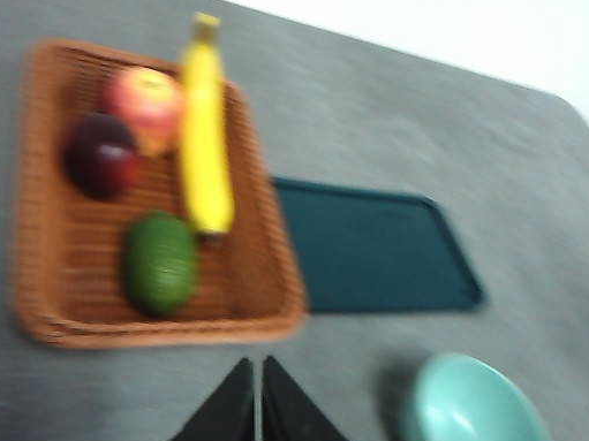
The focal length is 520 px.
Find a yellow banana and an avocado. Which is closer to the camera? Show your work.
Yellow banana: pixel (205, 168), depth ≈ 44.9 cm
Avocado: pixel (159, 251), depth ≈ 36.3 cm
Comparison: 36.3 < 44.9
Closer to the camera: avocado
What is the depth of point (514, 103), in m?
0.98
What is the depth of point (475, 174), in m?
0.76
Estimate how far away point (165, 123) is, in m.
0.45
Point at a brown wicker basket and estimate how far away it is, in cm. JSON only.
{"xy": [72, 304], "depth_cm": 37.0}
